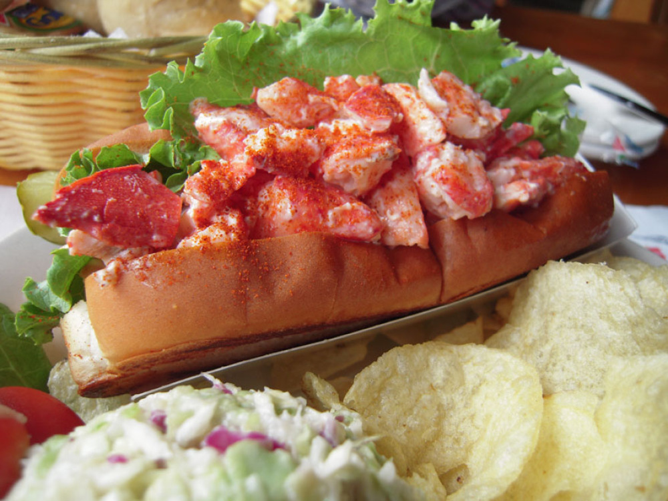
The bun crust: how long? Round it.
Around 14 centimeters

Does the bun crust have a width larger than 4 centimeters? True or false?
True

